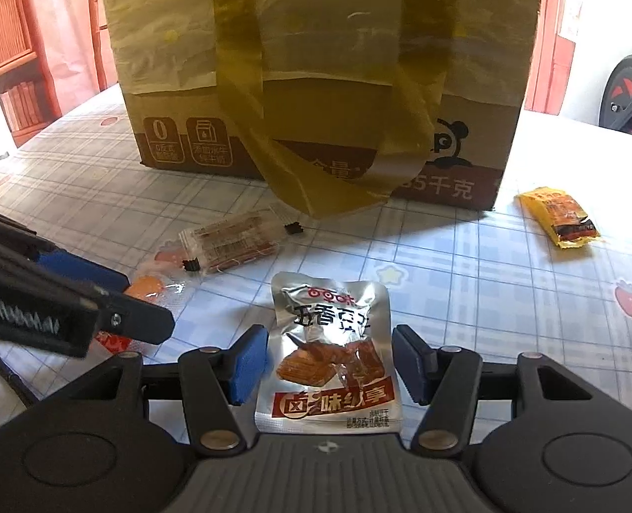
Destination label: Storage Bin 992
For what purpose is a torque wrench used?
A torque wrench is used to tighten fasteners to a specified torque.
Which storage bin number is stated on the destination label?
Storage Bin 992
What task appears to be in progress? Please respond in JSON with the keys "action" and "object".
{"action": "pick up", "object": "snack packet"}
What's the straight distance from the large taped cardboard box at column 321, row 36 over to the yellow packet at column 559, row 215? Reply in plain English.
Just about 19.3 centimetres.
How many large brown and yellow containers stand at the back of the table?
One container.
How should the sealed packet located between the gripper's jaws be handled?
Grip gently to avoid bursting it.
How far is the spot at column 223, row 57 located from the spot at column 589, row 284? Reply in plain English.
It's about 26.7 centimetres.
